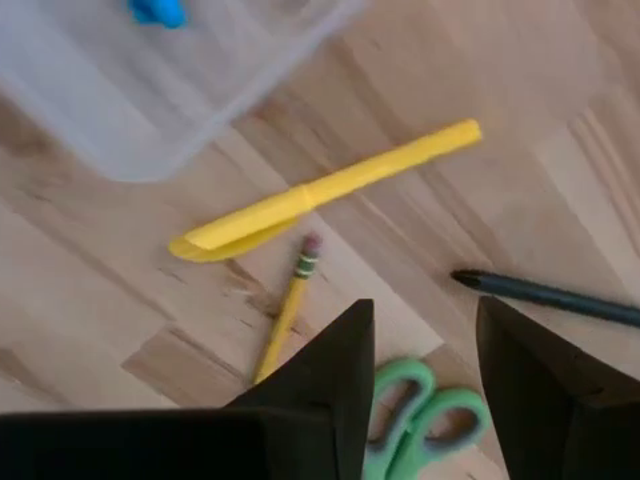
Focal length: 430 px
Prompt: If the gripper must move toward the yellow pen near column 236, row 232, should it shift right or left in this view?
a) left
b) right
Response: a

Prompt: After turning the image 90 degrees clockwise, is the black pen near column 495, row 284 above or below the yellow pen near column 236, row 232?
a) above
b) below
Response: b

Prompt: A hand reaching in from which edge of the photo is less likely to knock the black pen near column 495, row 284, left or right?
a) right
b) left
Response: b

